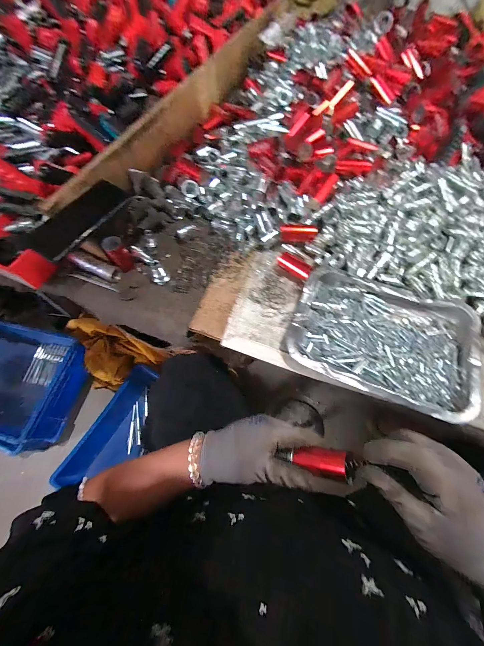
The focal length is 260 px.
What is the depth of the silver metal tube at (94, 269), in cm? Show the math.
Opposite edges: (67, 255), (120, 278)
Physical span ≈ 10.0 cm
Apparent span = √((120 − 67)² + (278 − 255)²) = 58 px
Depth = focal length × physical span ÷ apparent span = 260 × 10.0 ÷ 58 = 44.8 cm
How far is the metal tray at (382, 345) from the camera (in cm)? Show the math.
Opposite edges: (293, 310), (480, 373)
Physical span ≈ 29.6 cm
Apparent span = √((480 − 293)² + (373 − 310)²) = 197 px
Depth = focal length × physical span ÷ apparent span = 260 × 29.6 ÷ 197 = 39.1 cm
